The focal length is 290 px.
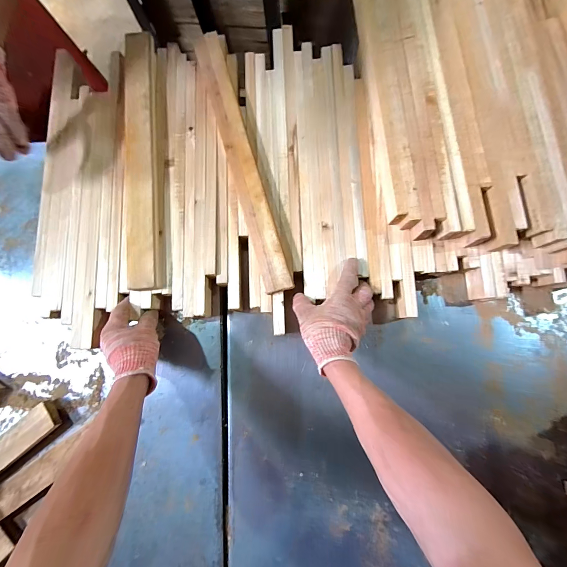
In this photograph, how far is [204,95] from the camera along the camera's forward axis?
55.4 centimetres

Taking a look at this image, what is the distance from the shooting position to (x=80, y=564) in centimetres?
25.8

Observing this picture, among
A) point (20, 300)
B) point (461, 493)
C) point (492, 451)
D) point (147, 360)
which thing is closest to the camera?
point (461, 493)

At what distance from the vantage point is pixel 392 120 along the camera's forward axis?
1.579 feet

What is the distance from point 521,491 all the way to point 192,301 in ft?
2.032

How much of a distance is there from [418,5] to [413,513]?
0.763m

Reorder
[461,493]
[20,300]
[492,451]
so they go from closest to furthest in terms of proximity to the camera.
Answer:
[461,493], [492,451], [20,300]

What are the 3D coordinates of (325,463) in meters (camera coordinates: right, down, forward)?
(0.072, 0.309, 0.494)

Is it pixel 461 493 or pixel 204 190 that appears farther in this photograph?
pixel 204 190

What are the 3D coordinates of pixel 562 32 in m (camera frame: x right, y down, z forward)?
(0.475, -0.426, 0.488)

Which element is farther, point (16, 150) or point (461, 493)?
point (16, 150)

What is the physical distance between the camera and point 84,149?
550 mm

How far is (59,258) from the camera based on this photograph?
51.1 centimetres

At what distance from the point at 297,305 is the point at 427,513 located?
0.294m

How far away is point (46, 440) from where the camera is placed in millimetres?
497

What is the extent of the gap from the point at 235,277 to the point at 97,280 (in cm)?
24.1

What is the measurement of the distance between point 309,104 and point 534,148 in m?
0.384

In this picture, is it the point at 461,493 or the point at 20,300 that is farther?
the point at 20,300

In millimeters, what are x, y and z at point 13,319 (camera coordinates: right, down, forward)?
(-499, 67, 532)

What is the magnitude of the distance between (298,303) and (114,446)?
30.8 cm

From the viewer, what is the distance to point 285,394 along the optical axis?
51.3 centimetres

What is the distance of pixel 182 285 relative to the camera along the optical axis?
49.6 cm

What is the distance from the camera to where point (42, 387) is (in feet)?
1.716
